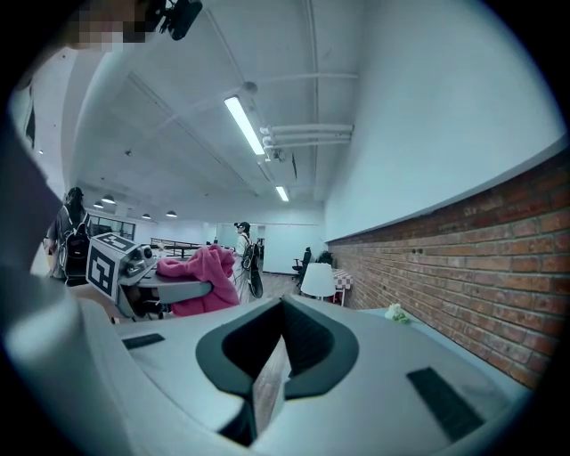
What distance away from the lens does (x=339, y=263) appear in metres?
2.831

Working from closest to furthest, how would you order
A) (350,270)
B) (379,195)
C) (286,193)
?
(379,195) < (350,270) < (286,193)

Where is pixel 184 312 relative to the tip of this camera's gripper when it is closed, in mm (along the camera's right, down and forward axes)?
(-128, 63, 31)

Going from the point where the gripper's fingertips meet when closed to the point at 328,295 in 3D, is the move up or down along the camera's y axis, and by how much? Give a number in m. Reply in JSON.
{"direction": "down", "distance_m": 0.327}

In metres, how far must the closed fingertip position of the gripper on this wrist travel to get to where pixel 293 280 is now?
4.439

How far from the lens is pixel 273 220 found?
5.070 m

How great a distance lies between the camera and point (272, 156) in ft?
7.339

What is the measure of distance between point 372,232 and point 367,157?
0.813 meters

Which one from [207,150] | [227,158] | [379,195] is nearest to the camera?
[379,195]

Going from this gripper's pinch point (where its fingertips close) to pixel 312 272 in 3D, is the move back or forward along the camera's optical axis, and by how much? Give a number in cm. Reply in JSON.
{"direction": "forward", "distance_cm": 64.2}

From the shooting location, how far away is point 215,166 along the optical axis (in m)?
3.125

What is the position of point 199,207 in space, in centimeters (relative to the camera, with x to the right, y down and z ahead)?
(-351.8, -77.2, 499.3)

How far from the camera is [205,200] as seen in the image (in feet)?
16.587

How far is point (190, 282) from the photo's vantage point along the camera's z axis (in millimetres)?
144

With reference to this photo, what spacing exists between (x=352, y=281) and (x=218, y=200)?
17.252 ft

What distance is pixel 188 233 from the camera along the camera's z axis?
4.660 meters

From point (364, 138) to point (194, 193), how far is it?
5633 mm

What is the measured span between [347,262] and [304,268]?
6.553ft

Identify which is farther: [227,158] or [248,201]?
[248,201]

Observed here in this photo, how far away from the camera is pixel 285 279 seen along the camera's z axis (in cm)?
429.0

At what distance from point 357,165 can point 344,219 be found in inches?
37.63

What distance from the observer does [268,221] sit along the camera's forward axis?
16.671ft

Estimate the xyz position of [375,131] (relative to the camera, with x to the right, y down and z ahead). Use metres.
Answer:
(0.798, -0.840, 0.901)

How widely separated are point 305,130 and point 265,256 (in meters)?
4.199

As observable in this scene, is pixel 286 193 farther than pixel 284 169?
Yes

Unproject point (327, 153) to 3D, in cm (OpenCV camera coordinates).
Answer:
(84.9, -146.1, 242.6)
